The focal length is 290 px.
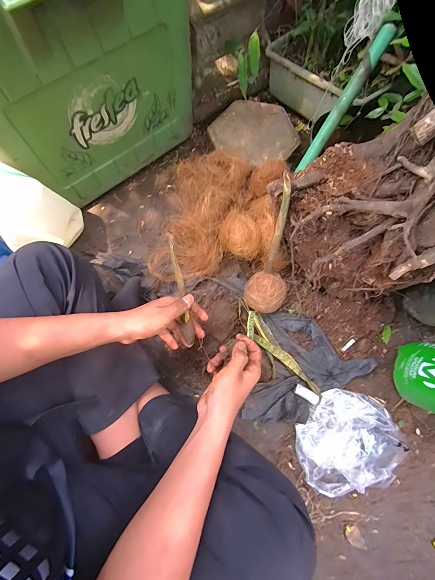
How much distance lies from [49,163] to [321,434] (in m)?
0.742

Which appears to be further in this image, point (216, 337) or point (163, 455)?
point (216, 337)

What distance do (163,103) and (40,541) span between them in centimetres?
72.7

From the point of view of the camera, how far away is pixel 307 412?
556 millimetres

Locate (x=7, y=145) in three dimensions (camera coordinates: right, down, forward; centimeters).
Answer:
(-34.8, -23.8, 47.6)

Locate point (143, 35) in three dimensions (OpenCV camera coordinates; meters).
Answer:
(-0.123, -0.426, 0.481)

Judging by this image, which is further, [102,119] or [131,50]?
[102,119]

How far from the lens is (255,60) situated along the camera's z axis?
1.914 ft

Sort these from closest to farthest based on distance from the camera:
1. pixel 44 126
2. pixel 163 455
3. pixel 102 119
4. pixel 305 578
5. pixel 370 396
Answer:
pixel 305 578 < pixel 163 455 < pixel 44 126 < pixel 102 119 < pixel 370 396

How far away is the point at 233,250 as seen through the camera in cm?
58.4

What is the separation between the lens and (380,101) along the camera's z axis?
578 millimetres

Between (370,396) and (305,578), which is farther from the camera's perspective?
(370,396)

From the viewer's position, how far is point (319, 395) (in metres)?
0.592

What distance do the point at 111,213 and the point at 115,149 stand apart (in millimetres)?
150

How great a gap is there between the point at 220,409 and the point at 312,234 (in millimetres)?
340

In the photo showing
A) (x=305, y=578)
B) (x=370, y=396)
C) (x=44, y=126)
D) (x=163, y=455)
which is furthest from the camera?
(x=370, y=396)

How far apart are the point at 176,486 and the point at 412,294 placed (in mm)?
562

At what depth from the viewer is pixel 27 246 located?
0.447 meters

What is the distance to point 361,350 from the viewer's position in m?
0.619

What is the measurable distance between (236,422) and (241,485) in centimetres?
21.8

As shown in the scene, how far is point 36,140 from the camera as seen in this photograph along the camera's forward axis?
49.5 centimetres

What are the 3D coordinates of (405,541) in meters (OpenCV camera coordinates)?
(0.365, 0.489, 0.560)

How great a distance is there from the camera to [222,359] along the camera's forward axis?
438 mm
